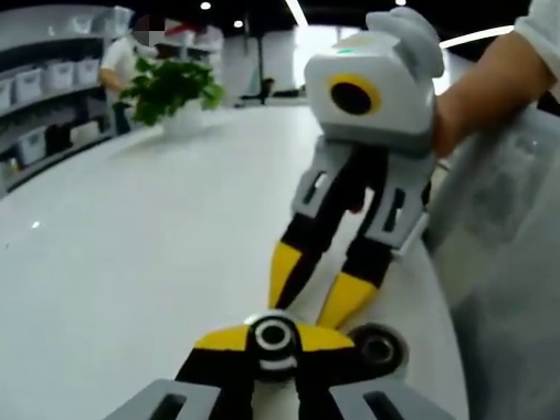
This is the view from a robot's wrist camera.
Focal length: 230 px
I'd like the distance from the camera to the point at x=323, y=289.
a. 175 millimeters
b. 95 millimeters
a.
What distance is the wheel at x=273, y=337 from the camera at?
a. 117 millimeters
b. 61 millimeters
a.
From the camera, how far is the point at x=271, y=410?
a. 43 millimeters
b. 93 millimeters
b.
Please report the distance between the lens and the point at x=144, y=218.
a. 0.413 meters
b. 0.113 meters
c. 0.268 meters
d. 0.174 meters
c.
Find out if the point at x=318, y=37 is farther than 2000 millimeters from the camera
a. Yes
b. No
a.
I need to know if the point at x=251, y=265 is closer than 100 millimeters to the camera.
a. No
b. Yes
a.
